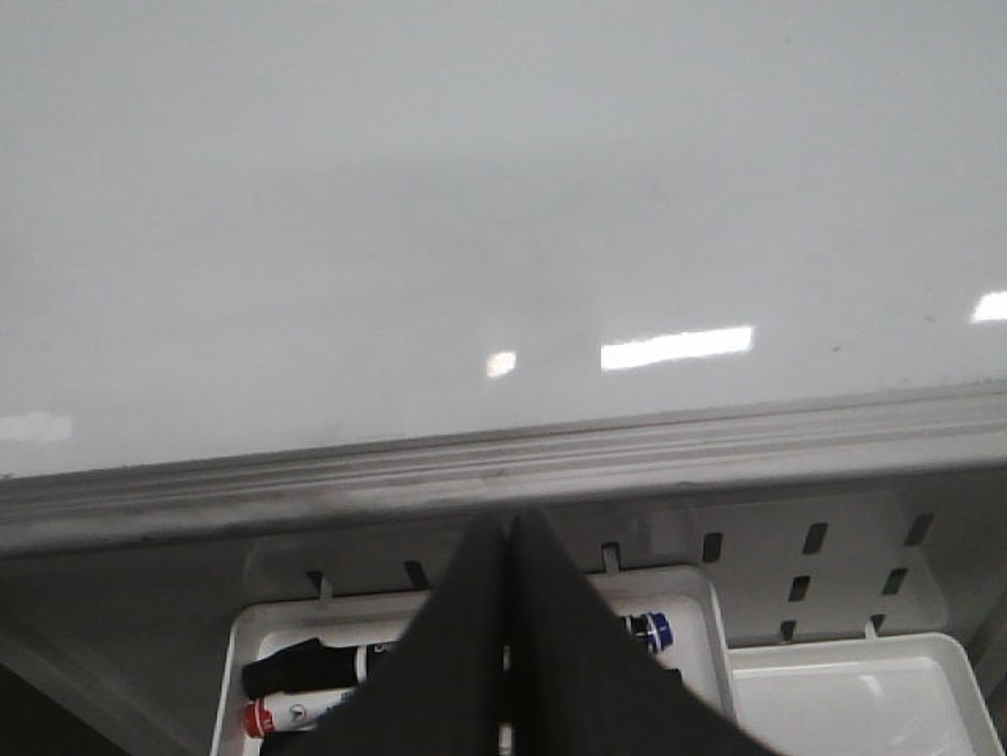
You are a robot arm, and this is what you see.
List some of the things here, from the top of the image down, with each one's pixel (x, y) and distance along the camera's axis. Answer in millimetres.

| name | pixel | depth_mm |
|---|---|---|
| white plastic tray | [685, 596] | 319 |
| white plastic tray | [907, 695] | 356 |
| red and white marker | [277, 712] | 307 |

